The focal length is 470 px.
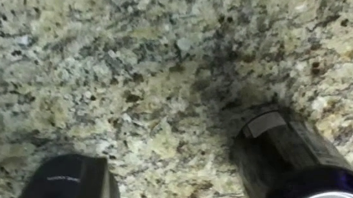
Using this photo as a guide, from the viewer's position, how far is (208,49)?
13.06 inches

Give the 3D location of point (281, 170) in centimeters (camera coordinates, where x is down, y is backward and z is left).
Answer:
(3.9, -25.6, -5.6)

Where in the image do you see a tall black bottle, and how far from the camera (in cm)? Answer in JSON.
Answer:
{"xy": [61, 179], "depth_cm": 30.5}

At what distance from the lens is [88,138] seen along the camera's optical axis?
34.7cm

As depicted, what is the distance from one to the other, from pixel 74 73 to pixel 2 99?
0.185ft

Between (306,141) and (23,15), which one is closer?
(306,141)

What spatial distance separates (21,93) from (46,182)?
0.073 m

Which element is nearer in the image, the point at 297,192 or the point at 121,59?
the point at 297,192

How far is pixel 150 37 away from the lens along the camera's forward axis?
328 mm

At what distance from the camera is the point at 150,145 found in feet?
1.149

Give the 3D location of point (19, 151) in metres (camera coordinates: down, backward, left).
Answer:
(0.040, -0.349, 0.119)

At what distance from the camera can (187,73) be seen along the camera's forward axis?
1.103 feet

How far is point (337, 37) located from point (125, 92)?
15.0cm

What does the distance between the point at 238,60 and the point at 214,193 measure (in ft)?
0.342

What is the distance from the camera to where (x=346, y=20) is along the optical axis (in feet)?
1.081

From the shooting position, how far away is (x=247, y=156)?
0.306 metres

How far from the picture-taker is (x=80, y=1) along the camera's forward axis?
32.1 centimetres
